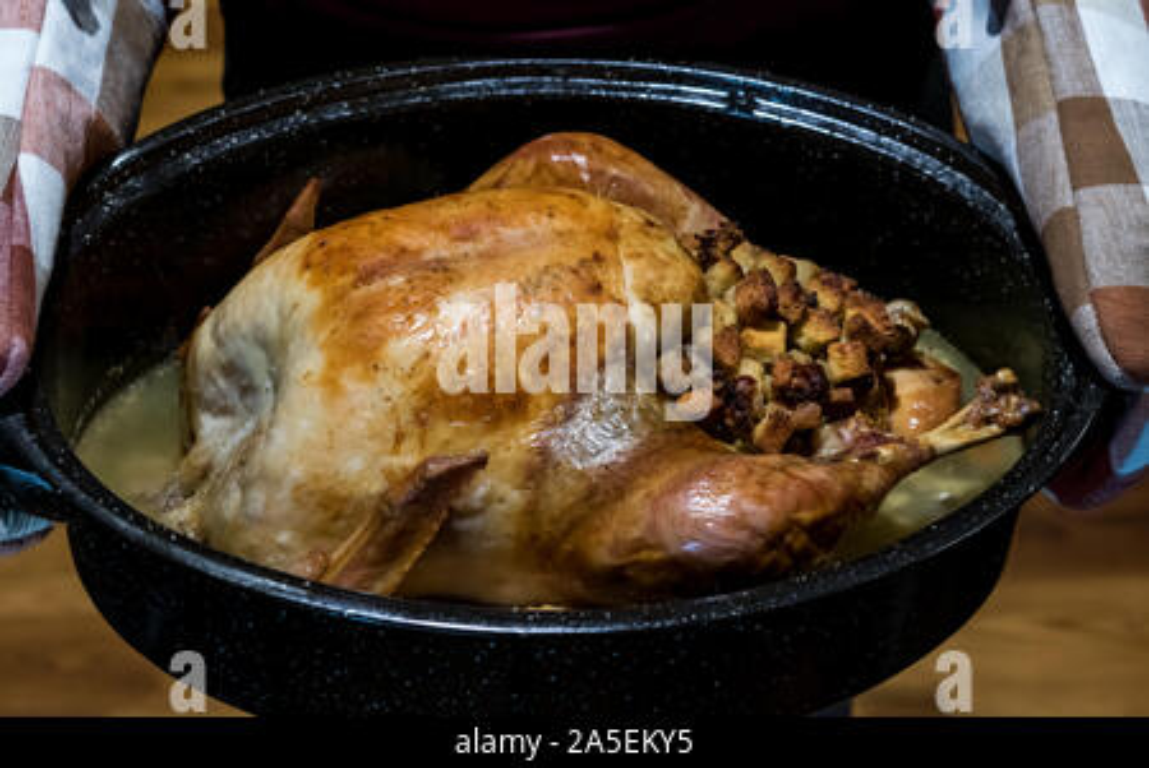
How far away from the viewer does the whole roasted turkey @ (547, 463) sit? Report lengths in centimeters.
Roughly 95.7 cm.
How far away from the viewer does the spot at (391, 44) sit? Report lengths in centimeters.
Roughly 123.4 cm.
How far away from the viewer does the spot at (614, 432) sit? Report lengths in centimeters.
Roughly 96.7 cm.
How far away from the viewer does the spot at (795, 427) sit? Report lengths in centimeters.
Roughly 100.1 cm.
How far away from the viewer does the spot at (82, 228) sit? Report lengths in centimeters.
Roughly 105.9 cm.
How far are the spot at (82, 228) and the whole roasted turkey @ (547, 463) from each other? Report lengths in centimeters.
It's about 26.3 cm.
